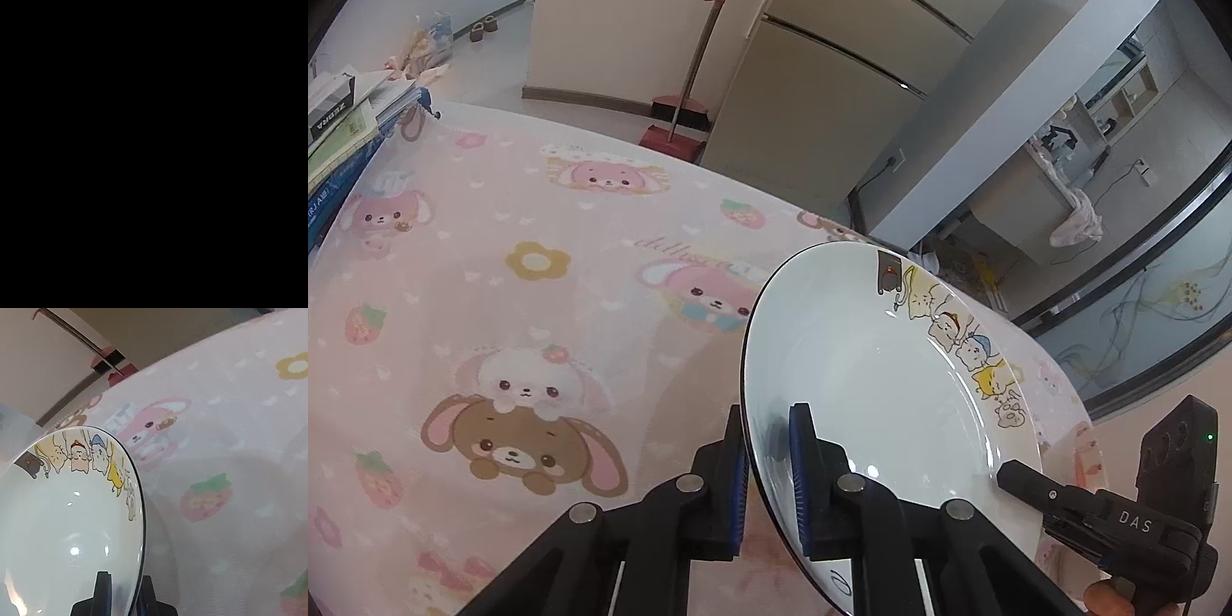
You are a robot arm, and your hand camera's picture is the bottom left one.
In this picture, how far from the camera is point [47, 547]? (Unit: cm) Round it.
Roughly 16 centimetres.

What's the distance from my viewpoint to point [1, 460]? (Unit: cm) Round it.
Roughly 206 centimetres.

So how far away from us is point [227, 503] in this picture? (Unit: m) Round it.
Roughly 0.14 metres.

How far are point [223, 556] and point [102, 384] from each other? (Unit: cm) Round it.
Roughly 155 centimetres.

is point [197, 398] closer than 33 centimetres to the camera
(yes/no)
Yes.

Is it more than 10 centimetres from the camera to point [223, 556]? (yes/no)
Yes.

